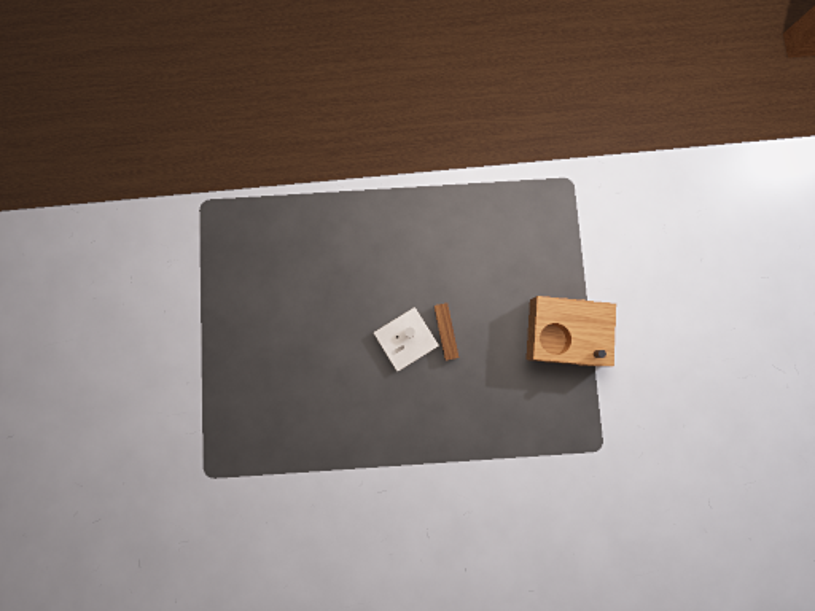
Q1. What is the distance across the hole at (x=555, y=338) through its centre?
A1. 4.2 cm.

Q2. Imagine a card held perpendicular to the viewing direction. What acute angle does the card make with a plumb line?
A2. 83°.

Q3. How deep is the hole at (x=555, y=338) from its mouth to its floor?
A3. 2.4 cm.

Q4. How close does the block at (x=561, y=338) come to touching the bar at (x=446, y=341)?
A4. 9.4 cm.

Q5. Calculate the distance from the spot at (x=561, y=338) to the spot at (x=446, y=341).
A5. 15.7 cm.

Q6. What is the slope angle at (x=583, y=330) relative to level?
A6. 0°.

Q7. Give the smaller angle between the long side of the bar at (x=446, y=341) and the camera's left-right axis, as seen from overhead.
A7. 79°.

